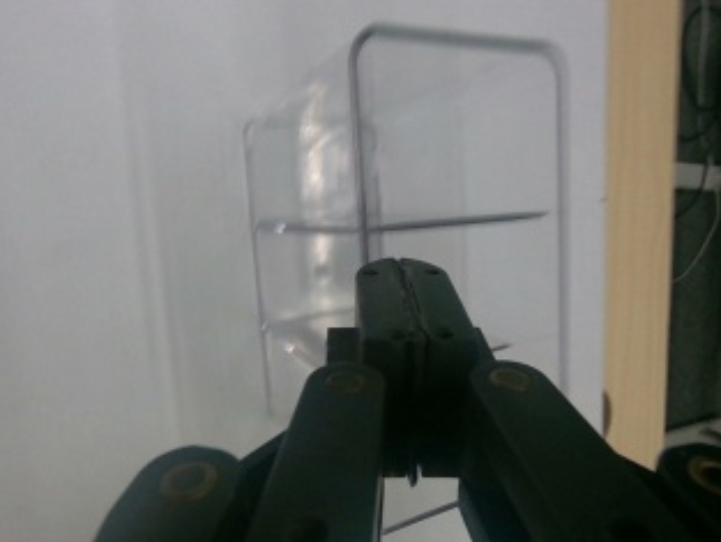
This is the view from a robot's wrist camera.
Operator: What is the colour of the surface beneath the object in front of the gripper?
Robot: White
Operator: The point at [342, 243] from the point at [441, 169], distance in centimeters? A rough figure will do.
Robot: 6
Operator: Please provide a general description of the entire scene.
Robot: A black robotic gripper with its jaws together extends over a clear, see-through container with dividers, which rests on a white surface. A light wooden strip runs along the right side, and cables are visible in the darker area beyond it.
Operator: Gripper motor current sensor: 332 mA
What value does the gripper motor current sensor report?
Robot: 332 mA
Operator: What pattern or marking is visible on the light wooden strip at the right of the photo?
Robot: A dark, knot-like spot
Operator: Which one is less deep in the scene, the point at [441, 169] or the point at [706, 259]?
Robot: point at [441, 169]
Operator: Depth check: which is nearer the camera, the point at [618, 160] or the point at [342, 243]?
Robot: point at [342, 243]
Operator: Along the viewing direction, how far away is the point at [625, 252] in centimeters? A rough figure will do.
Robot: 34
